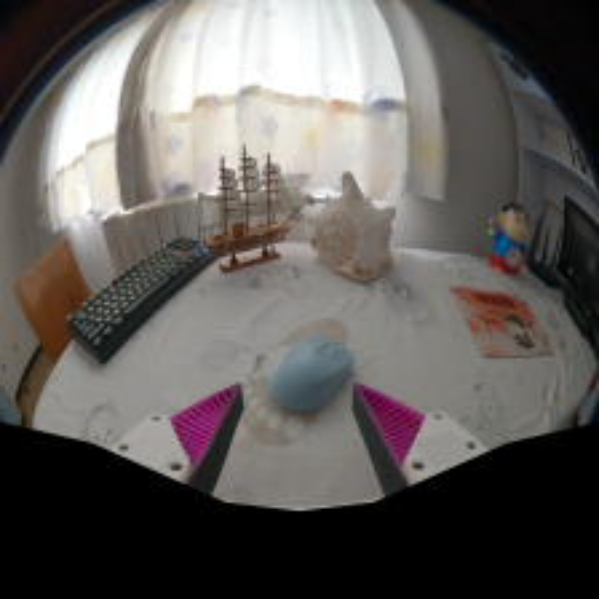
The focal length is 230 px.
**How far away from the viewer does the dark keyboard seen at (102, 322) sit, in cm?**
Roughly 24.3 cm.

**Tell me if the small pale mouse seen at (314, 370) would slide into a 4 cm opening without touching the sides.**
No

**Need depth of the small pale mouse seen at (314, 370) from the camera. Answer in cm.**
The depth is 21.1 cm.

